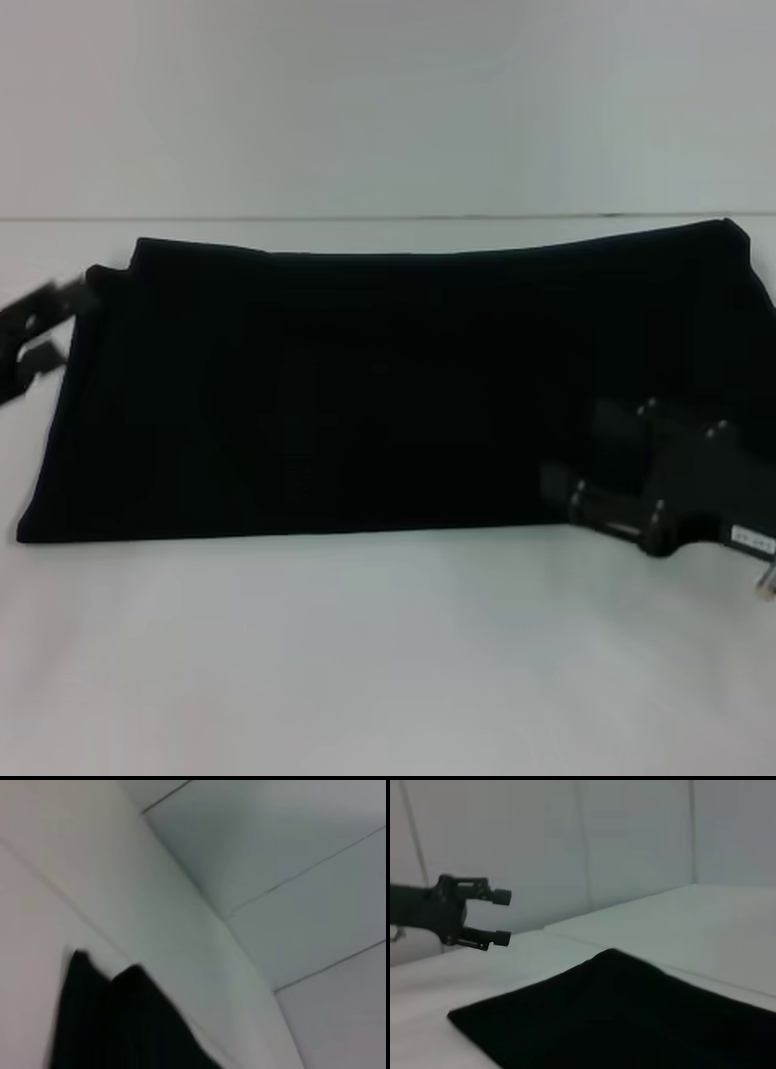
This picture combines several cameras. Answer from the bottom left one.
- Who's farther from the camera here, the point at (x=265, y=919) or the point at (x=149, y=1013)?
Options: the point at (x=149, y=1013) | the point at (x=265, y=919)
- the point at (x=265, y=919)
- Depth reading at the point at (x=222, y=801)?
Options: 90 cm | 50 cm
- 90 cm
- Tell me the distance between the point at (x=309, y=860) and the shirt at (x=115, y=1021).
Options: 55 cm | 35 cm | 86 cm
- 86 cm
- Quick check: how far is the point at (x=90, y=1003) from the point at (x=168, y=897)?
Options: 144 cm | 78 cm | 42 cm
- 42 cm
